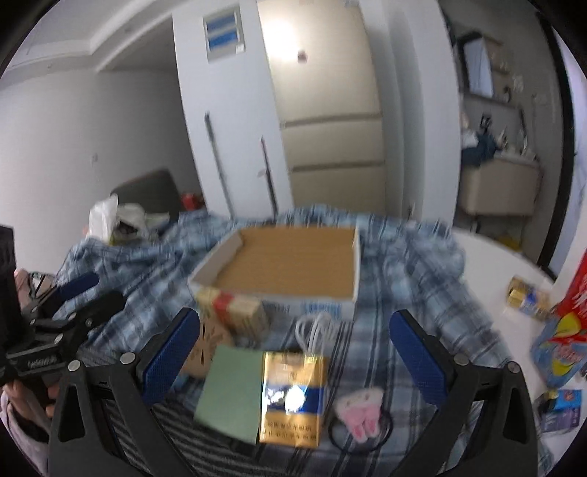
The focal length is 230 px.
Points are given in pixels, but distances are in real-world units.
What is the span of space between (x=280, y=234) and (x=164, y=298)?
0.806 feet

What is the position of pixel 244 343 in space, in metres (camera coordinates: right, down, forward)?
(-0.059, 0.122, 0.257)

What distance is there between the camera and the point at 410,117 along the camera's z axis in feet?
3.653

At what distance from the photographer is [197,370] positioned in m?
0.199

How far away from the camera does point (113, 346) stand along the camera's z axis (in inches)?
9.76

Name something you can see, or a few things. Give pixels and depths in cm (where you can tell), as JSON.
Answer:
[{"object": "gold packet", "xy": [294, 396], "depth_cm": 15.5}, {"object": "open cardboard box", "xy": [290, 264], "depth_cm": 38.7}, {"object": "pink plush hair tie", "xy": [361, 411]}, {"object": "plaid cloth", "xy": [404, 294], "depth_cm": 28.0}]

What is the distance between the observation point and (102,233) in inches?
16.22

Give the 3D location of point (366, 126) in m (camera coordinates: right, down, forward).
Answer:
(0.362, -0.582, 0.953)

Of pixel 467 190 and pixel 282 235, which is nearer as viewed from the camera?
pixel 282 235

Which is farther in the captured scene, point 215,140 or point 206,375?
point 215,140

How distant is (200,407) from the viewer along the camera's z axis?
166 millimetres

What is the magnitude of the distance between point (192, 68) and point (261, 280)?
1.942 meters

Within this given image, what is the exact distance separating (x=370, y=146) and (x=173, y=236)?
96.8 cm

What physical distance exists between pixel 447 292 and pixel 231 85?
1.831m

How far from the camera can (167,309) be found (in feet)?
1.042

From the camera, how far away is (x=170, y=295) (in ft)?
1.131

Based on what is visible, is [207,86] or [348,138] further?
[207,86]

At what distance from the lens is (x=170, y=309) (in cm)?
32.2
